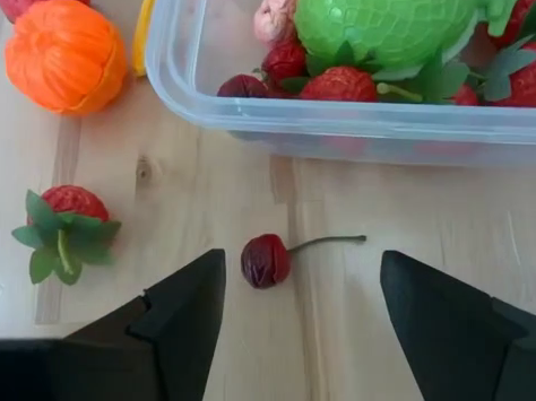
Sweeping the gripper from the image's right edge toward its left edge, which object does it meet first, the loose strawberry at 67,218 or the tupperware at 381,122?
The tupperware.
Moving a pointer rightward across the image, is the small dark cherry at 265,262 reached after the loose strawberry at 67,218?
Yes.
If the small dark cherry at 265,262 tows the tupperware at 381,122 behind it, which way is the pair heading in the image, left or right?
Left.
